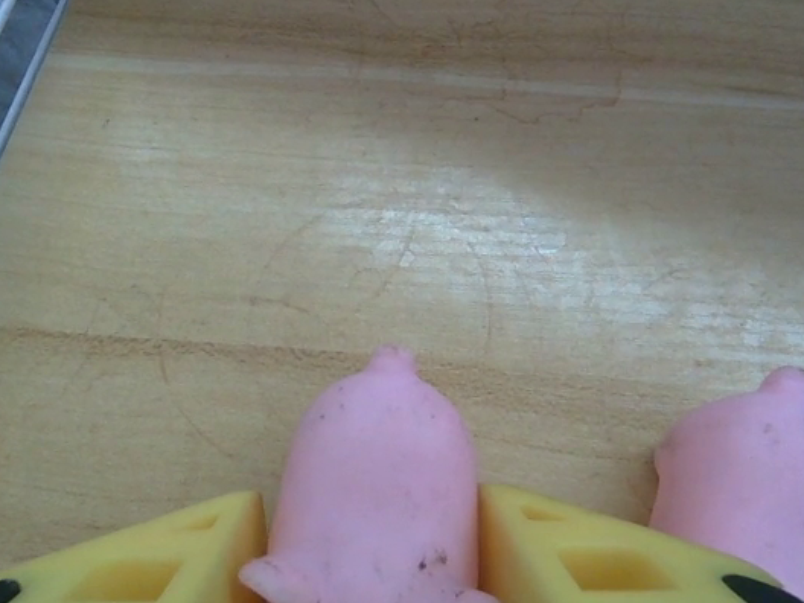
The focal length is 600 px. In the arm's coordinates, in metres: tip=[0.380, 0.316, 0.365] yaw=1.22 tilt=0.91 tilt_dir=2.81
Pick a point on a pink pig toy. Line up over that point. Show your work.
Pink pig toy: pixel (376, 520)
Spot straight below the gripper: (369, 515)
Error right in the picture ≈ 0.001 m
Error up in the picture ≈ -0.002 m
Picture right, in the arm's axes = (cos(yaw), sin(yaw)) = (cos(1.22), sin(1.22)) = (0.344, 0.939)
Picture up, in the arm's axes = (-sin(yaw), cos(yaw)) = (-0.939, 0.344)
Move = error right × picture right + error up × picture up = 0.001 × (0.344, 0.939) + (-0.002) × (-0.939, 0.344) = (0.002, 0.000) m
New position = tip + move = (0.380, 0.316) + (0.002, 0.000) = (0.382, 0.316) m
Length of the move = √(0.002² + 0.000²) = 0.002 m
Lined up already (within 0.02 m)? 0.002 < 0.02, so yes
